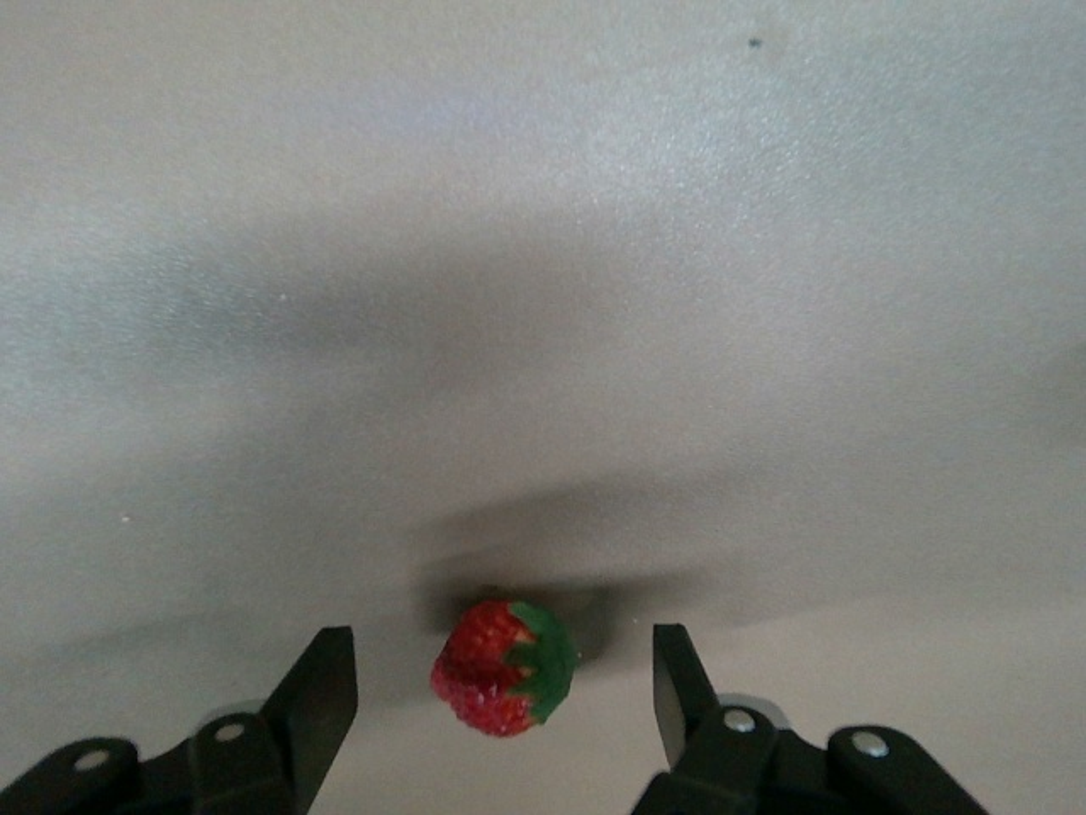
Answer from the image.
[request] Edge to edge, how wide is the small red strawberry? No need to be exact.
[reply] 31 mm
